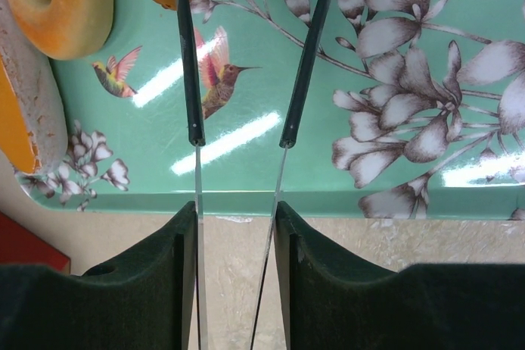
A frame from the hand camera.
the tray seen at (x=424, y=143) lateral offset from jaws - right by 0.10 m
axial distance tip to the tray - 0.05 m
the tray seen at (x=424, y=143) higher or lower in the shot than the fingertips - higher
